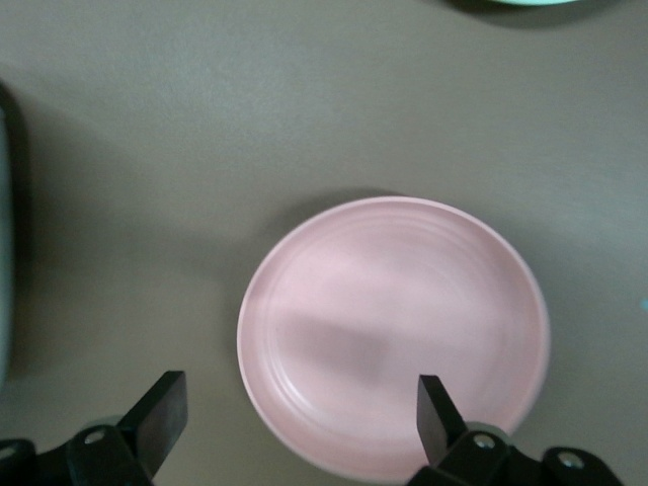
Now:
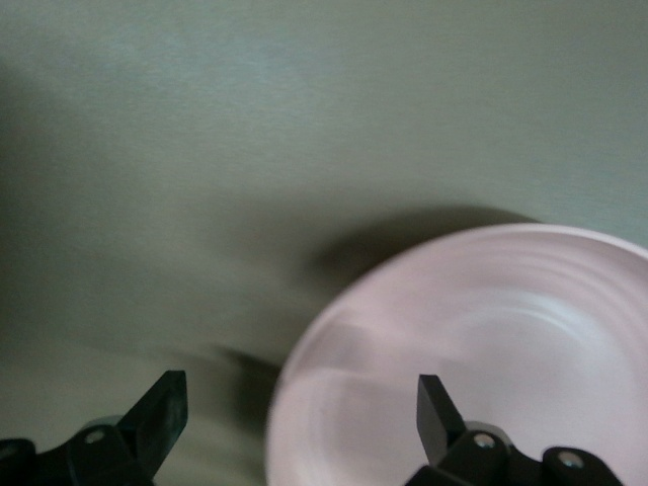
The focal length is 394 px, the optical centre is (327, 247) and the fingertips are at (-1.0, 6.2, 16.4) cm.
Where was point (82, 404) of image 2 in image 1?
[124, 348]
